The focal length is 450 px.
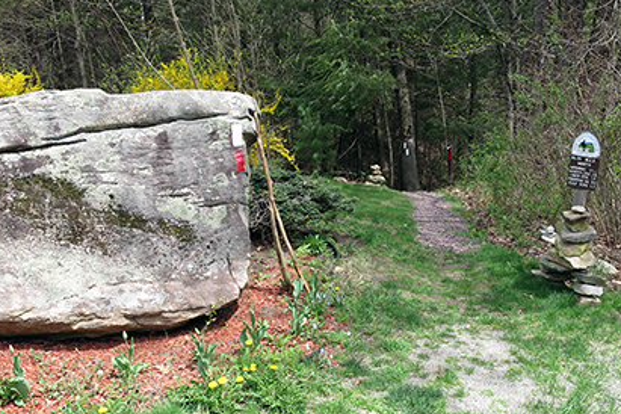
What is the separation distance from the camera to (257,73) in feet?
38.0

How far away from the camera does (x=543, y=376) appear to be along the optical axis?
354 cm

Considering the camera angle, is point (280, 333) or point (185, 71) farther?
point (185, 71)

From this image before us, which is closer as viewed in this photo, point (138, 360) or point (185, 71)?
point (138, 360)

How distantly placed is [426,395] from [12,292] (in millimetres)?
3260

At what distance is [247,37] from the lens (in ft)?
40.6

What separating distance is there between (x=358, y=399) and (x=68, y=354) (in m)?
2.31

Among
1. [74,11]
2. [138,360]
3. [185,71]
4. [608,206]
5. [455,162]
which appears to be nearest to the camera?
[138,360]

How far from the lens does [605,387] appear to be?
133 inches

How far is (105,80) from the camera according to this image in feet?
44.6

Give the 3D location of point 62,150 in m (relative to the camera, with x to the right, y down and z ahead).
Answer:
(-2.07, -0.48, 3.94)

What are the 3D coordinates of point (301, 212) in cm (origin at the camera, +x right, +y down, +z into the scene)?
(-11, 7, 618)

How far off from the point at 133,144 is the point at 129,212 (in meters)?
0.60

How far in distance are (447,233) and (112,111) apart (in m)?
6.20

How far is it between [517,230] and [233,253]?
17.9 feet

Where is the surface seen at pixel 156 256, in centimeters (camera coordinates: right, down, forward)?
(-131, 42, 397)

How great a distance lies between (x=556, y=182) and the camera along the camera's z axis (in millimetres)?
6946

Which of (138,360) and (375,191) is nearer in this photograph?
(138,360)

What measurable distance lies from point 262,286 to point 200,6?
872 centimetres

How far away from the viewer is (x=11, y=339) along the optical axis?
3874mm

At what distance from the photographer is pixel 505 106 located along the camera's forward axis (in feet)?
33.5

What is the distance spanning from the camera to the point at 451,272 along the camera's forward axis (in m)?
6.23

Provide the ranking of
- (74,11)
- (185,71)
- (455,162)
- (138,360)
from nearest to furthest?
1. (138,360)
2. (185,71)
3. (74,11)
4. (455,162)
